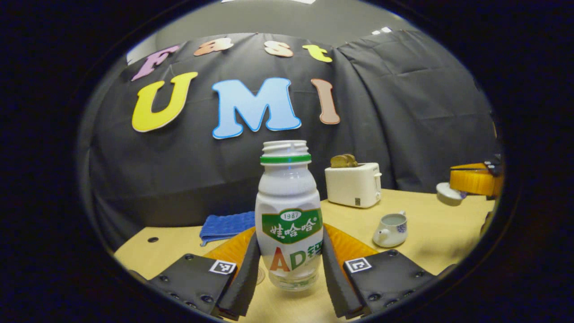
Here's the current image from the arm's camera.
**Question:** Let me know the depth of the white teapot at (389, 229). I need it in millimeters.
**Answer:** 186 millimeters

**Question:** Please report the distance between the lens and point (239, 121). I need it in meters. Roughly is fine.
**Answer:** 0.51 meters

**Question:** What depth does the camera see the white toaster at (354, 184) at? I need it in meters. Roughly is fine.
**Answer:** 0.47 meters

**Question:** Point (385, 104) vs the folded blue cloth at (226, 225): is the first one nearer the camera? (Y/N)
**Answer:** N

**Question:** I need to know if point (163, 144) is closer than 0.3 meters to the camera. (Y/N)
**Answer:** N

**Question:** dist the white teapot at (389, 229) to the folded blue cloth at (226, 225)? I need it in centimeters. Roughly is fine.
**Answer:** 44 centimeters

